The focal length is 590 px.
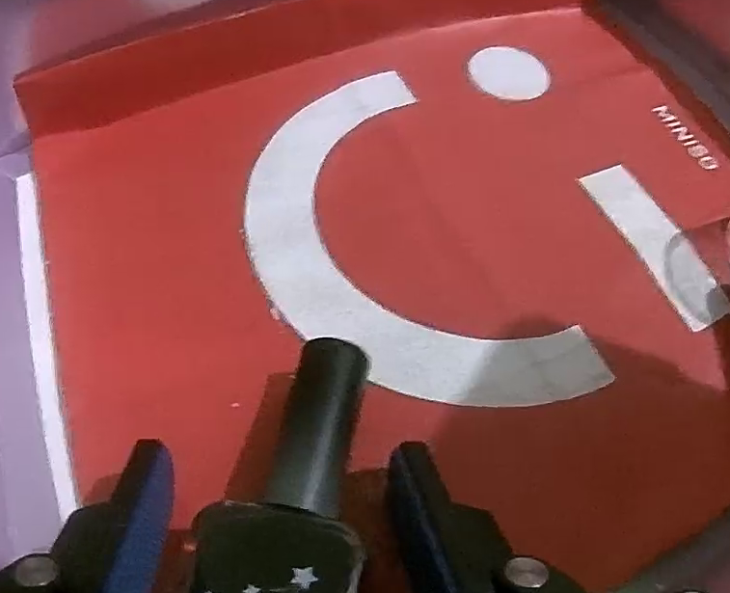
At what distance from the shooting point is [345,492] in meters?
0.127

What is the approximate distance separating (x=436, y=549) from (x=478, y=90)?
0.570 feet

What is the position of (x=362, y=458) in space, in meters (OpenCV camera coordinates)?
(0.000, 0.037, 0.133)

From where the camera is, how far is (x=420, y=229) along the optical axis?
17.3cm

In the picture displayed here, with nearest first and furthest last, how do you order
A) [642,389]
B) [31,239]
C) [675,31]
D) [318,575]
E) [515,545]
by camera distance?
1. [318,575]
2. [515,545]
3. [642,389]
4. [31,239]
5. [675,31]

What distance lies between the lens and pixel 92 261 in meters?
0.162

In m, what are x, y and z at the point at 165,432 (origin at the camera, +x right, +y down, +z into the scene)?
(-0.047, 0.033, 0.134)

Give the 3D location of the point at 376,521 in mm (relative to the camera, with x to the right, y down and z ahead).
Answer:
(3, 49, 124)

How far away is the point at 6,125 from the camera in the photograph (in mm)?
179

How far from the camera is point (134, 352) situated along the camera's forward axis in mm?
146

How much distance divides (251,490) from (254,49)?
0.153 meters

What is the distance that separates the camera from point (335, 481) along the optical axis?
0.114 m

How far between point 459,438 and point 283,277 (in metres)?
0.064

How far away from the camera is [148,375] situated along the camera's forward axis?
0.469 ft

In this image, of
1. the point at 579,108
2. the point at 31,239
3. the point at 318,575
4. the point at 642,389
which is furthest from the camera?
the point at 579,108

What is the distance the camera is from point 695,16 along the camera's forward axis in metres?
0.218

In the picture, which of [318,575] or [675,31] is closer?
[318,575]

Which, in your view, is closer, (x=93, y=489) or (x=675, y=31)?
(x=93, y=489)

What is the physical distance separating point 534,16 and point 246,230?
0.549 ft

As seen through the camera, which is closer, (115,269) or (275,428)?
(275,428)

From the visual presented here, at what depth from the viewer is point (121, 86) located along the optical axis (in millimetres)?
187

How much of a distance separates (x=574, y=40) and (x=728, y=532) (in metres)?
0.200
